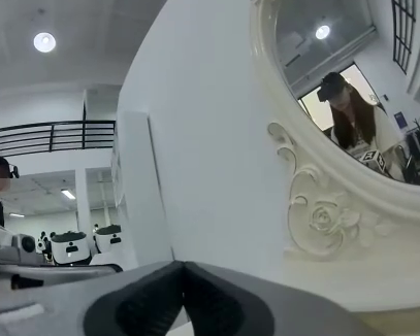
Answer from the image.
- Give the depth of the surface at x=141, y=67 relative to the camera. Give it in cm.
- 146.4 centimeters
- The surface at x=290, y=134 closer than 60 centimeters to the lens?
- yes
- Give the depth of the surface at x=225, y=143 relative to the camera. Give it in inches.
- 21.8 inches
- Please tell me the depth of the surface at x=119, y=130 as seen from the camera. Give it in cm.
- 103.1 centimeters
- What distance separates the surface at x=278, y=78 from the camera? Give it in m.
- 0.337 meters
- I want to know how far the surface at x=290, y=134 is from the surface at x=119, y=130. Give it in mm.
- 1121 millimeters
